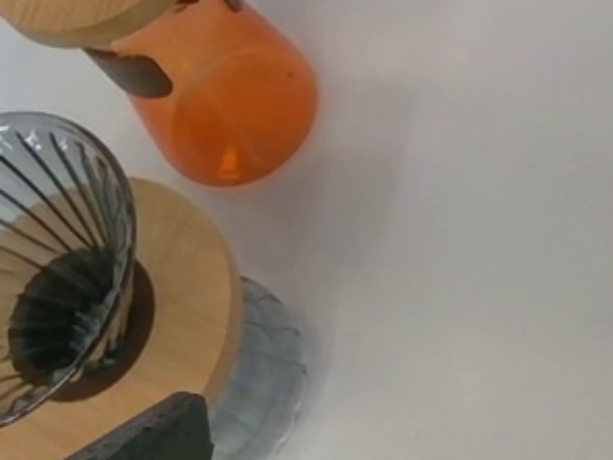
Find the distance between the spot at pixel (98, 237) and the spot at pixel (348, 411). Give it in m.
0.139m

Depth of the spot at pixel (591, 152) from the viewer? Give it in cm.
41.1cm

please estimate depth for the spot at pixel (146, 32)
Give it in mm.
379mm

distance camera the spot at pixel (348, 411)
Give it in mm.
404mm

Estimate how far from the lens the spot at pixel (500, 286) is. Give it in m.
0.401m

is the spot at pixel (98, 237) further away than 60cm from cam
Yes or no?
No

